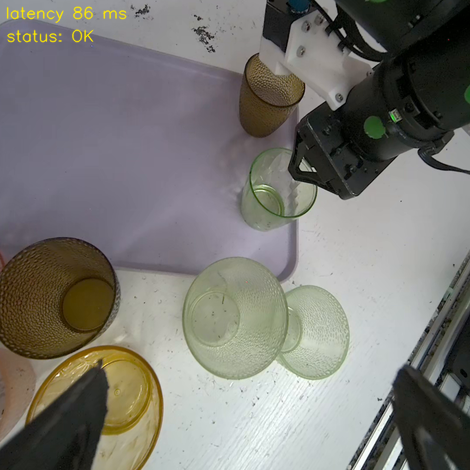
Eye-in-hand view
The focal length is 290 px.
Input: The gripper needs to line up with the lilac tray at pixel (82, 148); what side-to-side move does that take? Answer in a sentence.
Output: The left-right offset of the lilac tray at pixel (82, 148) with respect to the end effector is 7.4 inches left.
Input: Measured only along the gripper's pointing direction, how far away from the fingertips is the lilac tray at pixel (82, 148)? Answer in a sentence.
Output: The forward offset of the lilac tray at pixel (82, 148) from the gripper's fingertips along the approach axis is 10.7 inches.
